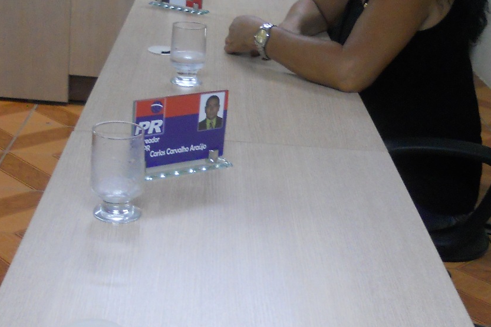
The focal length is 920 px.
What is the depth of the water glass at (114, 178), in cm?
124.4
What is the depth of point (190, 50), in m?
1.846
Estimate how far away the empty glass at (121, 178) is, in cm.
124.4
